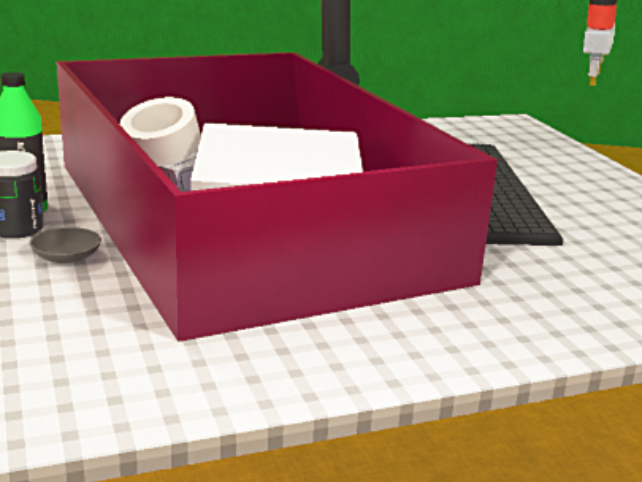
As the crow flies, the surface at x=500, y=259 to the jar at x=13, y=194 is 25.6 inches.
As far as I can tell, the surface at x=368, y=273 is 41.7 inches from the camera.
The depth of the bowl at x=65, y=244 is 46.6 inches.
As far as I can tell, the jar at x=13, y=194 is 46.3 inches from the camera.
Between the bowl at x=65, y=244 and the surface at x=297, y=286, the distance is 13.7 inches.
Of the surface at x=500, y=259 and the surface at x=333, y=62, the more distant from the viewpoint is the surface at x=333, y=62.
